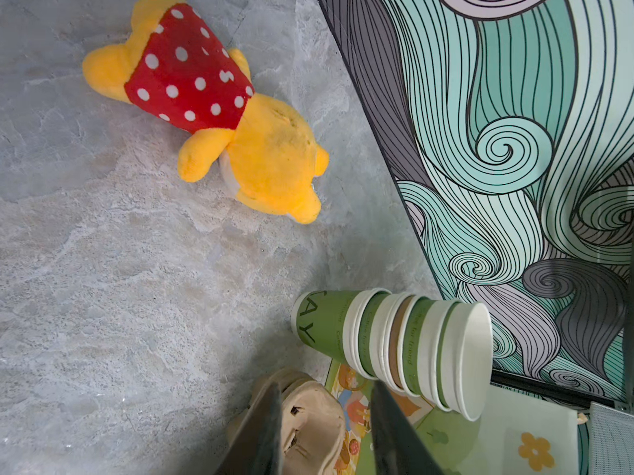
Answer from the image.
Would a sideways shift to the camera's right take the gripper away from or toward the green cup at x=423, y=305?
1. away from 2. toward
2
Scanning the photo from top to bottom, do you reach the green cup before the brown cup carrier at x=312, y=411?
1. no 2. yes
2
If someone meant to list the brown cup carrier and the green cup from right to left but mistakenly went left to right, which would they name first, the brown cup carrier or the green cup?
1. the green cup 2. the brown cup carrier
2
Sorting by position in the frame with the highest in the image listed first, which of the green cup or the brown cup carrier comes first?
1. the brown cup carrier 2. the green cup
2
